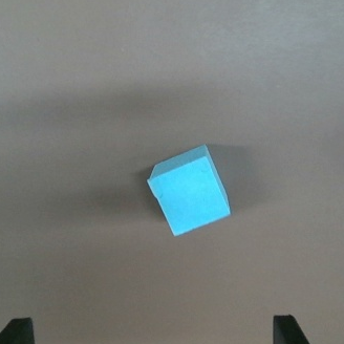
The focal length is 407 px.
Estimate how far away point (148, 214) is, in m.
0.448
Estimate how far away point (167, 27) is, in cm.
39.4
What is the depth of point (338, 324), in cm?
47.0
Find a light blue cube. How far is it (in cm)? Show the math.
Position in the image: (190, 191)
Endpoints: (159, 204), (219, 178)
Apparent span = sqrt((219 - 159)**2 + (204 - 178)**2) = 65 px
True span ~ 6.2 cm
Distance from the camera = focal length * true span / apparent span = 407 * 6.2 / 65 = 38.8 cm
